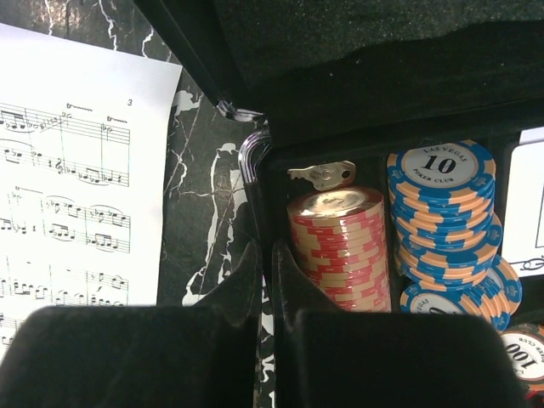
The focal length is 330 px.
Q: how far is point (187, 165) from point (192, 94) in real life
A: 1.3 inches
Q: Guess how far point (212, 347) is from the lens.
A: 1.3 inches
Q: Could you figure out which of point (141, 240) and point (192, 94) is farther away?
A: Point (141, 240)
